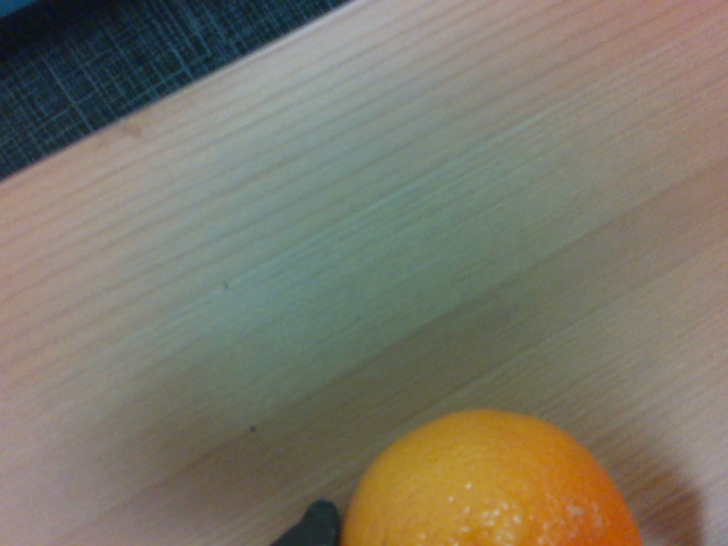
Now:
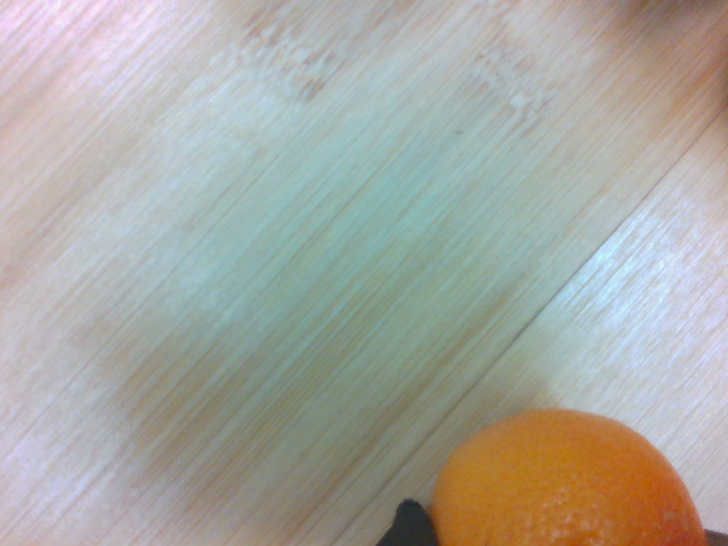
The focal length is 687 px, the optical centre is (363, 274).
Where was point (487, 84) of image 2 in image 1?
out of view
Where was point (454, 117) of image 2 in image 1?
out of view
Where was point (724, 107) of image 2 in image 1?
out of view
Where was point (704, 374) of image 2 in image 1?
out of view
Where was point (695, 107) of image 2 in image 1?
out of view
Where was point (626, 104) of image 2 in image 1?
out of view
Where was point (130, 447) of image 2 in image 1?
out of view
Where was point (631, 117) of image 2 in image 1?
out of view
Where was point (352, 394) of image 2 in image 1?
out of view
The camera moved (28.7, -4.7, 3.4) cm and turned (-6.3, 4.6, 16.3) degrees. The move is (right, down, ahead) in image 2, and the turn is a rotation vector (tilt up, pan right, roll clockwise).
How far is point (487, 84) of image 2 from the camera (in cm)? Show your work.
Same point in image 1: out of view, so can't triangulate
Estimated depth ≈ 12.6 cm
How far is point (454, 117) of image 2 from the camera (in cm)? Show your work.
Same point in image 1: out of view, so can't triangulate
Estimated depth ≈ 12.5 cm
